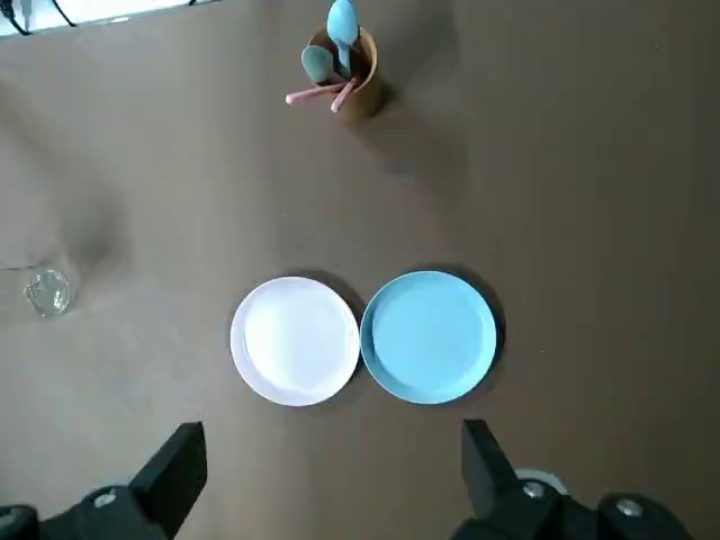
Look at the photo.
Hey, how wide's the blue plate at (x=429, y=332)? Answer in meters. 0.183m wide.
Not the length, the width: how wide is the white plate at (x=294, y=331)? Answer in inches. It measures about 7.2in.
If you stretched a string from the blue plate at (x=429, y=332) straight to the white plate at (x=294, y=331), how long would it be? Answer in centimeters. I'd say 19.0cm.
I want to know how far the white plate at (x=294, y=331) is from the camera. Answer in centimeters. It's about 62.0cm away.
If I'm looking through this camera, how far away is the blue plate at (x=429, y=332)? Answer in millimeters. Looks like 600mm.
